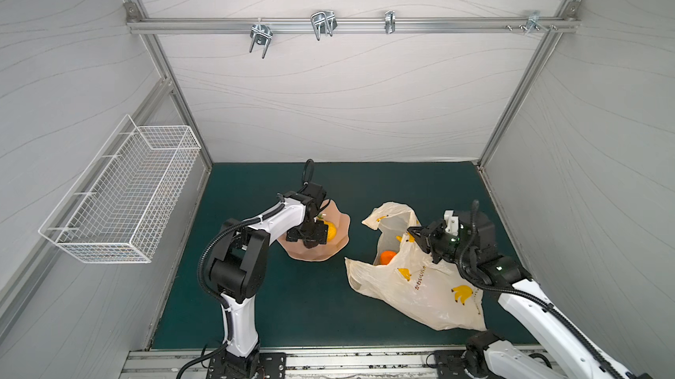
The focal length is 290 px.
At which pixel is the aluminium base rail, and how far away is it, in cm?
(141, 368), 76.2 cm
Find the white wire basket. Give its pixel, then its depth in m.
(112, 212), 0.686 m
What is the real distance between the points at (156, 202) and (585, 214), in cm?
107.1
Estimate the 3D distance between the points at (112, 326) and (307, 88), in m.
0.875
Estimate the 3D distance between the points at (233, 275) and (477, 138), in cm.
109.4
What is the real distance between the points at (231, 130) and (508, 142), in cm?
110.7
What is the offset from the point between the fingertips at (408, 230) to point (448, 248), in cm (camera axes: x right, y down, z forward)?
6.0, 2.4, -12.5
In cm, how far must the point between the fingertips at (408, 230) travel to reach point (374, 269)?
14.7
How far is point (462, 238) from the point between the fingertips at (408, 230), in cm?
18.9
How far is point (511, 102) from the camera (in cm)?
104.5
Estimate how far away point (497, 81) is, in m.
1.000
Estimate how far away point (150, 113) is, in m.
0.833
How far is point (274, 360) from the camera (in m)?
0.760
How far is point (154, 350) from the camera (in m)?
0.797
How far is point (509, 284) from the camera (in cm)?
53.1
